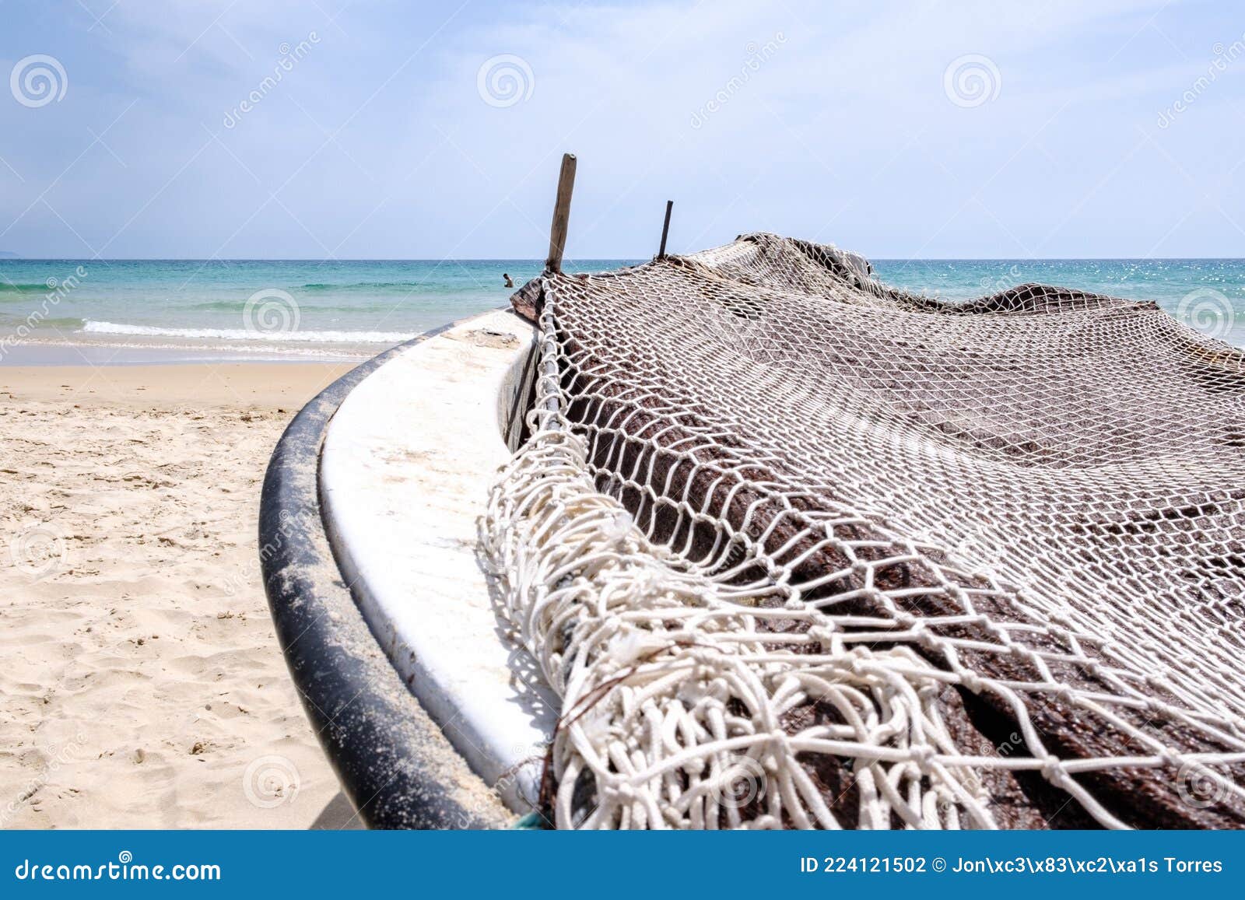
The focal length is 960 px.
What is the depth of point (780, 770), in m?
1.098
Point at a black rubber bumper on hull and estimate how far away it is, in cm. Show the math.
Location: (348, 653)
Endpoints: (282, 437), (416, 825)
Apparent span = sqrt((416 - 282)**2 + (825 - 437)**2) = 410 px
True span ~ 60.0 cm
Distance = focal length * true span / apparent span = 960 * 60.0 / 410 = 140.5 cm
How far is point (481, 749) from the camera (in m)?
1.262
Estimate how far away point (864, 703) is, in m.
1.165
